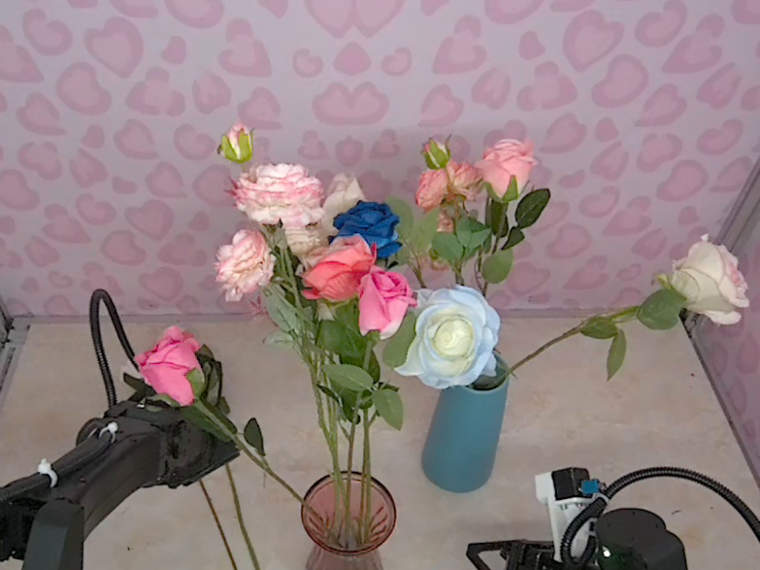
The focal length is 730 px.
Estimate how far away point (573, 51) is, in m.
0.932
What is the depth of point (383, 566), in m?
0.914
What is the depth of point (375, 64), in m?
0.947
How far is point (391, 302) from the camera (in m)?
0.589
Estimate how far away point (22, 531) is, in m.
0.536
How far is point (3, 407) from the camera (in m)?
1.131
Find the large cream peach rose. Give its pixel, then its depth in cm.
(345, 192), 74.8 cm
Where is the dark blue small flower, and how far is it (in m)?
(375, 221), 0.687 m
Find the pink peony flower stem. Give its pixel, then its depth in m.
(273, 201), 0.606 m
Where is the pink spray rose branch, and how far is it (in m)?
(478, 229), 0.787 m
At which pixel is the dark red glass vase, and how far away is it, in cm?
(347, 516), 79.8 cm
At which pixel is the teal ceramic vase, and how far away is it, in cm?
(462, 442), 98.8 cm
